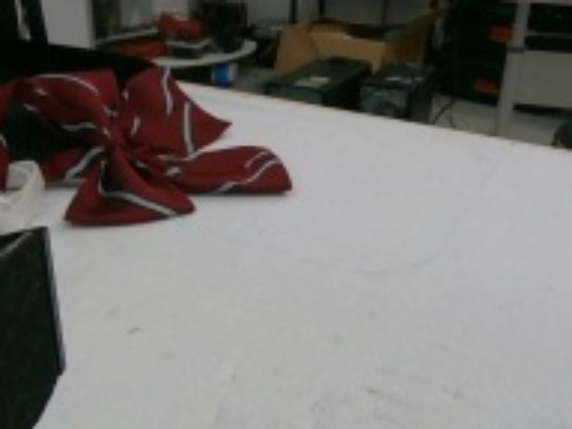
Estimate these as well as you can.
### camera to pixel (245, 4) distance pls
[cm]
Its depth is about 354.1 centimetres.

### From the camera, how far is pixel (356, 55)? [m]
Its depth is about 2.658 metres.

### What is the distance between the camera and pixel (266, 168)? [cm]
34.1 centimetres from the camera.

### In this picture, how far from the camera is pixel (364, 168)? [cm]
36.8 centimetres.

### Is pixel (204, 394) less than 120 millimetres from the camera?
No.

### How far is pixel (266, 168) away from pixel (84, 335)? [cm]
Approximately 14.9 centimetres.

